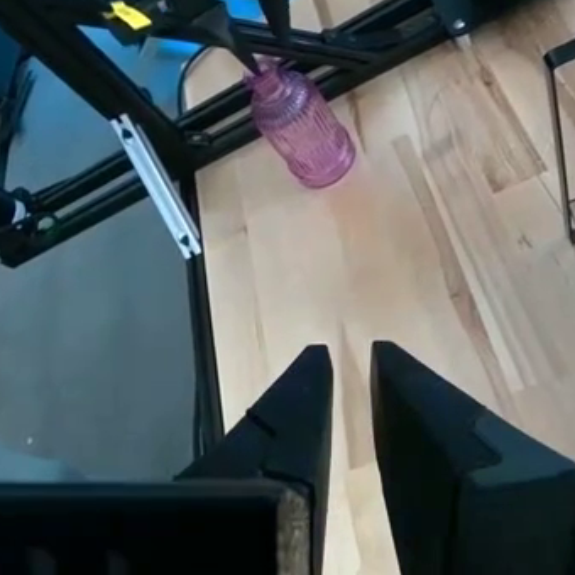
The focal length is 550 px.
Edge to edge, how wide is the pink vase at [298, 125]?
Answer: I'd estimate 0.057 metres.
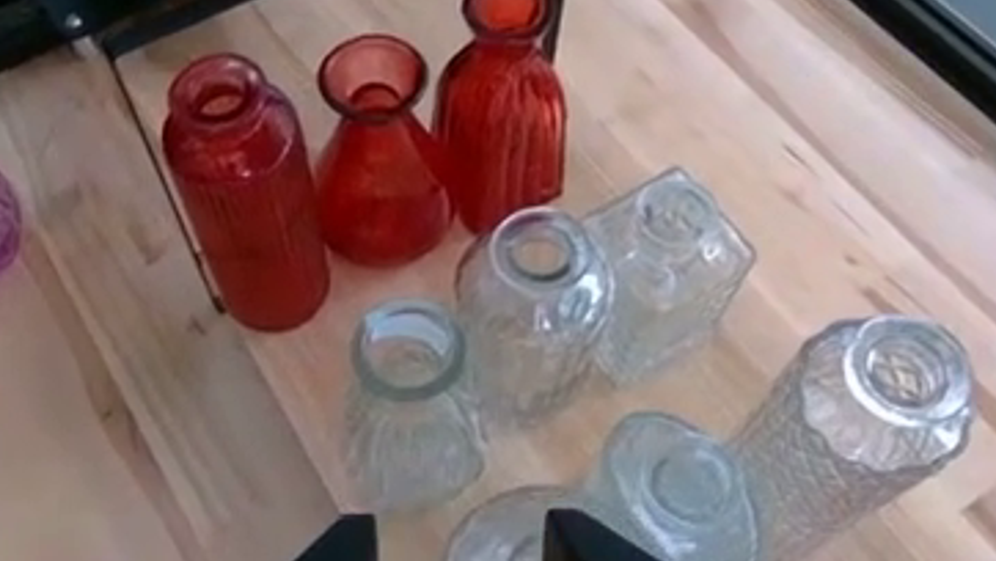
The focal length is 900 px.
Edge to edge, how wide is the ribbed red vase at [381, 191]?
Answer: I'd estimate 0.051 metres.
